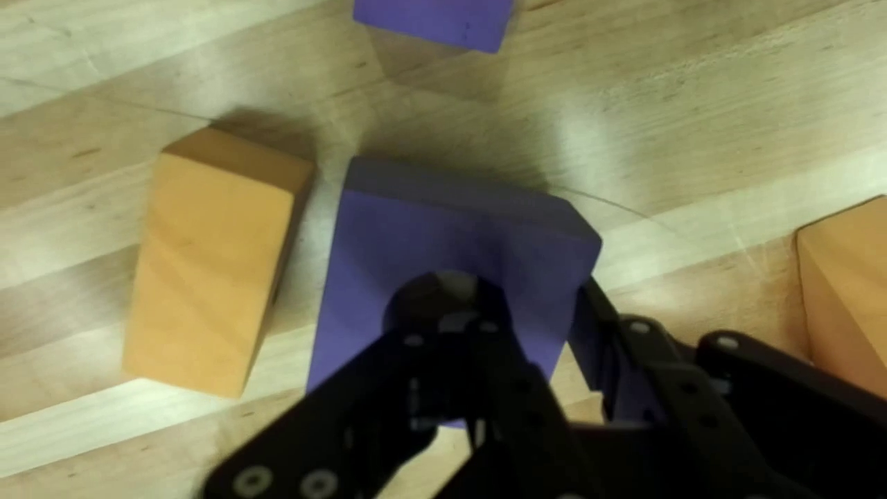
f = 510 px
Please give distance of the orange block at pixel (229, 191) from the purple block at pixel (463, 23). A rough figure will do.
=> 8 cm
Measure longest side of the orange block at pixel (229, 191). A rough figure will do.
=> 8 cm
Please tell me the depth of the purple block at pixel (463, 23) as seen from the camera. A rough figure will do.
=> 13 cm
